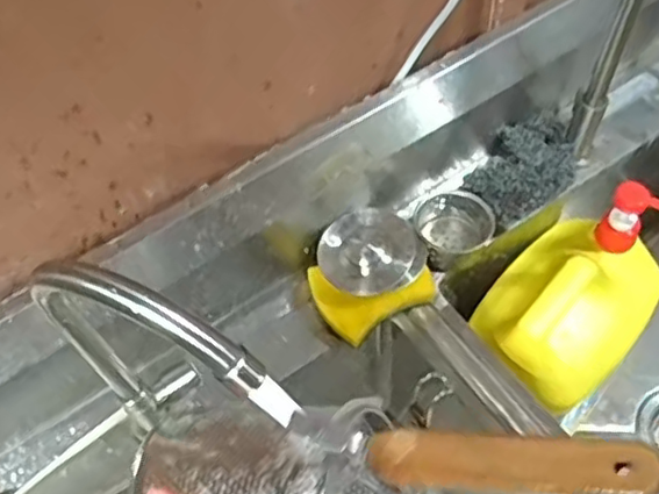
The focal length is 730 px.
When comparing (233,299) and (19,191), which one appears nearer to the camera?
(19,191)

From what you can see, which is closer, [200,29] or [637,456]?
[637,456]

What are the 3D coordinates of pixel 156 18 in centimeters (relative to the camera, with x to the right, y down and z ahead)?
(-11.7, -15.5, 49.3)

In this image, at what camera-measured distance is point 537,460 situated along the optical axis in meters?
0.323

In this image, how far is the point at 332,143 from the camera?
622 millimetres

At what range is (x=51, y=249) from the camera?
0.579 metres

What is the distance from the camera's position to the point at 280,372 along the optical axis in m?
0.664

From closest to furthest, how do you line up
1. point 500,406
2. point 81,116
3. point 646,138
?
point 81,116 → point 500,406 → point 646,138

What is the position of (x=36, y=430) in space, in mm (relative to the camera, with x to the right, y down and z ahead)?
(-247, 155, 619)

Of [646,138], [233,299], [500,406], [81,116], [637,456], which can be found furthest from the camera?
[646,138]

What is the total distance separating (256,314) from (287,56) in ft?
0.783

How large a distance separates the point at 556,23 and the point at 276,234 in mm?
328

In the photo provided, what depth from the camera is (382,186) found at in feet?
2.349

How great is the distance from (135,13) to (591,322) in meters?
0.473

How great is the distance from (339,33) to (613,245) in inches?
13.03

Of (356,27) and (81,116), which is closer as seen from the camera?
(81,116)

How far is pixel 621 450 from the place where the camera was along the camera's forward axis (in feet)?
1.024

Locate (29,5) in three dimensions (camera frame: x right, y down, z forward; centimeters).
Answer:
(-17.7, -14.3, 43.2)

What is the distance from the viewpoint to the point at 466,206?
2.302ft

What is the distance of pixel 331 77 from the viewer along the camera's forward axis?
2.063ft

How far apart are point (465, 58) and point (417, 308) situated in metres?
0.238

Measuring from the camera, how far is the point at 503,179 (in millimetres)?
704

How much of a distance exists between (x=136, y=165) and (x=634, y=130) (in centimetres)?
52.9
